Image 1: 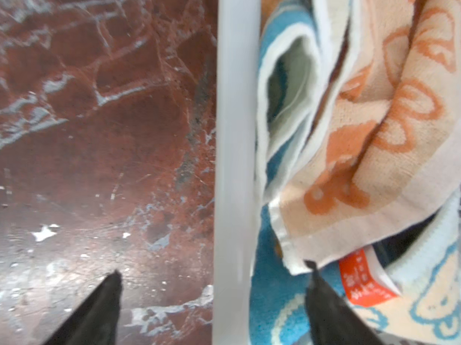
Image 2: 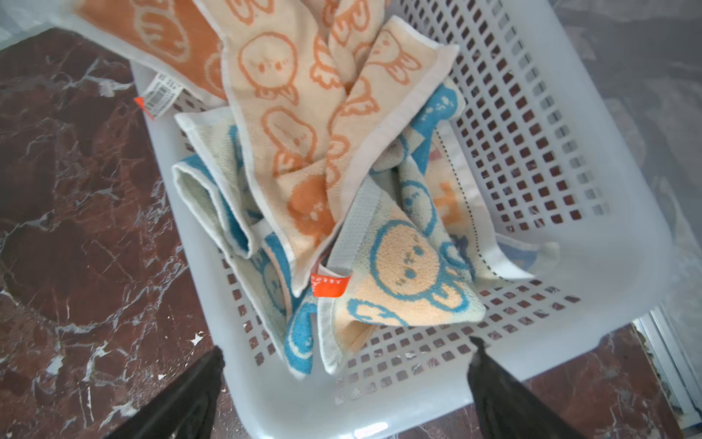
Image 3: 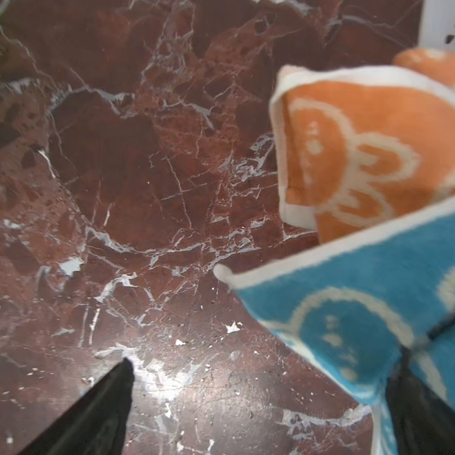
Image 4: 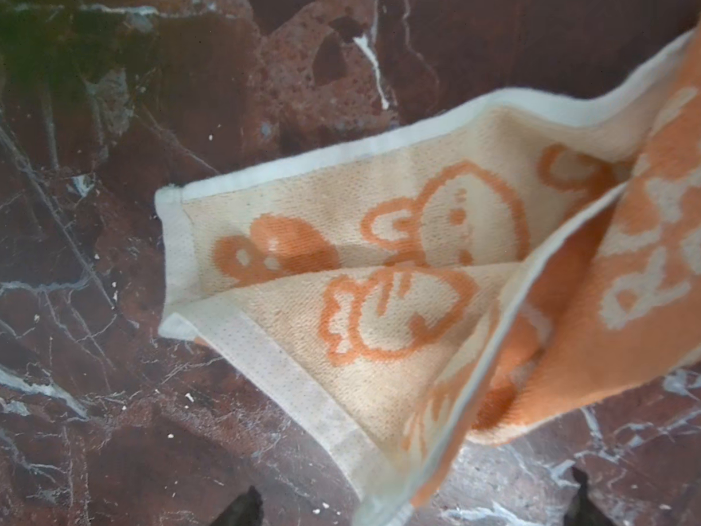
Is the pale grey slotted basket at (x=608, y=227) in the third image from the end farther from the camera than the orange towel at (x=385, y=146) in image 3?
yes
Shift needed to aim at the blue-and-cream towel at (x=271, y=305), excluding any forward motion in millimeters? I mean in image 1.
32 millimeters right; 38 millimeters down
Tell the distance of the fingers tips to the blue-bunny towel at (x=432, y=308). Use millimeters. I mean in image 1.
approx. 124 millimeters
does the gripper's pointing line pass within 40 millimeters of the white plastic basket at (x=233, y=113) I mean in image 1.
no
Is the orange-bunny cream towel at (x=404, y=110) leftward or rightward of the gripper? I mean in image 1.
right
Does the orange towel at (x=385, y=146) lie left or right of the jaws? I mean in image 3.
right
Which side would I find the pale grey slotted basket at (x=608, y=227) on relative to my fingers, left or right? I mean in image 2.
right
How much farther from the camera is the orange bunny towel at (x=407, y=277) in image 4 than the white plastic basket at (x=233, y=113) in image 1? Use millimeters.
60 millimeters
